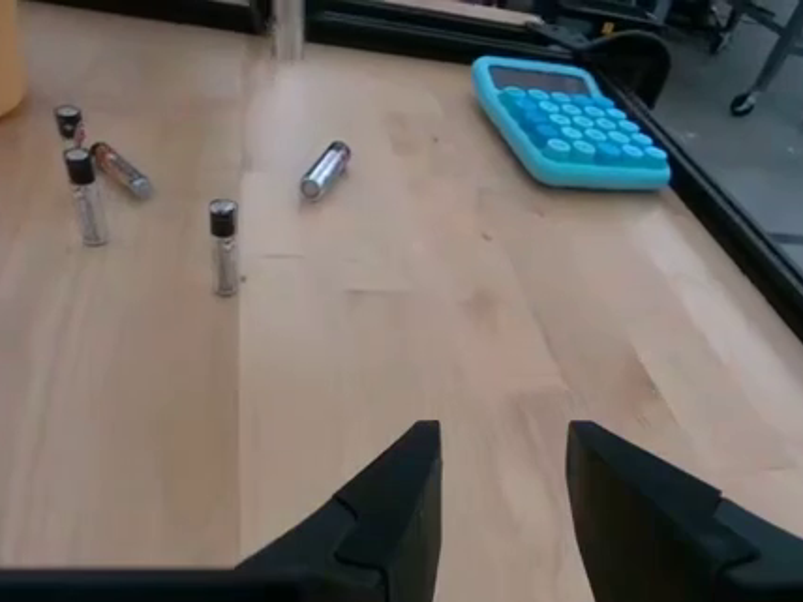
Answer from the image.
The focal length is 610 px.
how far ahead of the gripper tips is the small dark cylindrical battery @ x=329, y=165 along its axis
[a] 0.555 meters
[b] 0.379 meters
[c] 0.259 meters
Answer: [c]
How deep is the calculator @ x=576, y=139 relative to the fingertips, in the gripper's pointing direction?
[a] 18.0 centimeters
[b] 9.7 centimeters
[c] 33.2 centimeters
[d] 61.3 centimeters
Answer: [c]
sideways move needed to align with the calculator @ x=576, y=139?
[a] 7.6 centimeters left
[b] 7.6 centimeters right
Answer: [b]
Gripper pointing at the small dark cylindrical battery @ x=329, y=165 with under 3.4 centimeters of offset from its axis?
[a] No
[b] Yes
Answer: [a]
